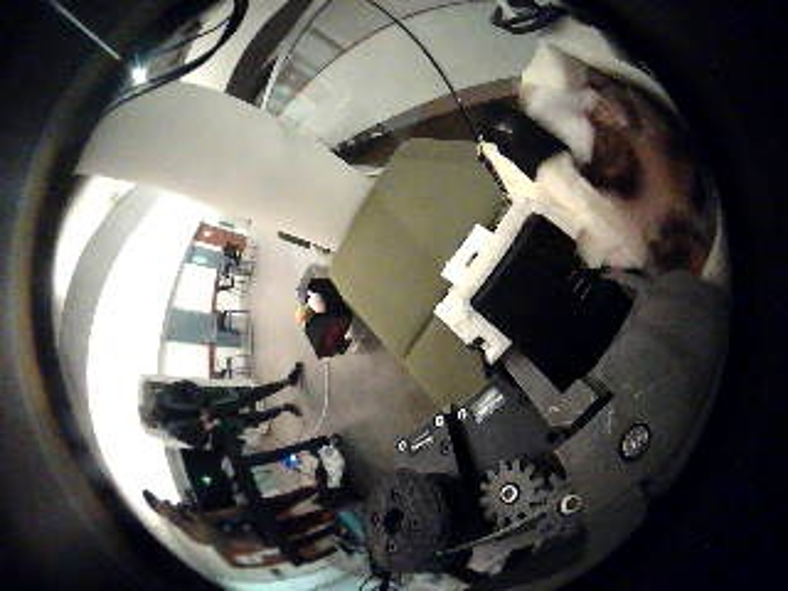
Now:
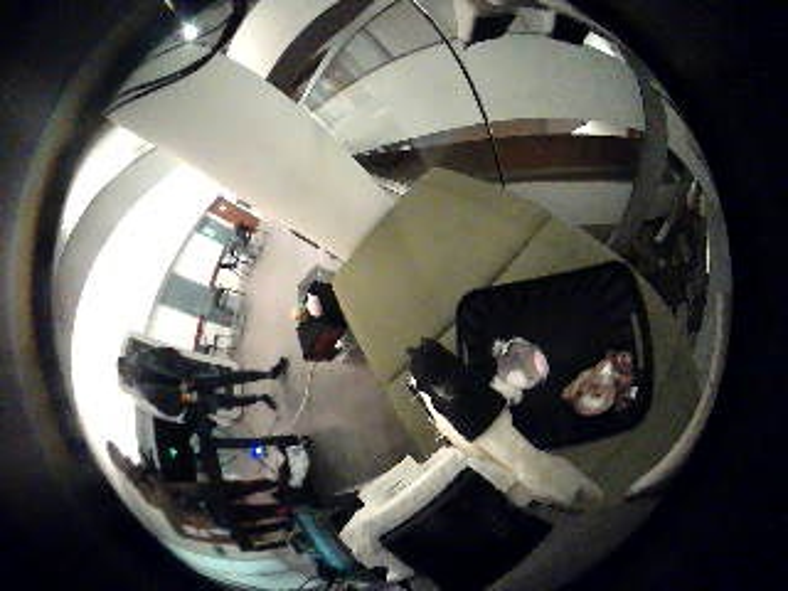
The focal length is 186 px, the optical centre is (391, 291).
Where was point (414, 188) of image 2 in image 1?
[392, 162]
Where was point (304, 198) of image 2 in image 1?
[285, 196]
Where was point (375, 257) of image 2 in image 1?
[366, 236]
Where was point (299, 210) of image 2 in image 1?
[282, 209]
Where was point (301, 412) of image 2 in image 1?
[326, 411]
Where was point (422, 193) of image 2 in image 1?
[399, 165]
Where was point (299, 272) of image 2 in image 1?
[295, 275]
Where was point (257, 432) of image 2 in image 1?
[287, 441]
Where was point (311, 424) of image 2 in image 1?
[338, 421]
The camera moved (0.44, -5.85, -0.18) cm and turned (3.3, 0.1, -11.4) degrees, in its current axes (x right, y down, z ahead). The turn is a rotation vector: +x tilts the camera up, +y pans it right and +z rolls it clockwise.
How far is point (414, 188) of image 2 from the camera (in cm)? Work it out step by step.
Same point in image 1: (392, 162)
Lens distortion: too large to triangulate
Depth by eye ≈ 79.6 cm
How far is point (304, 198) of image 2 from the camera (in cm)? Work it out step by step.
Same point in image 1: (285, 196)
Lens distortion: too large to triangulate
Depth by eye ≈ 76.9 cm
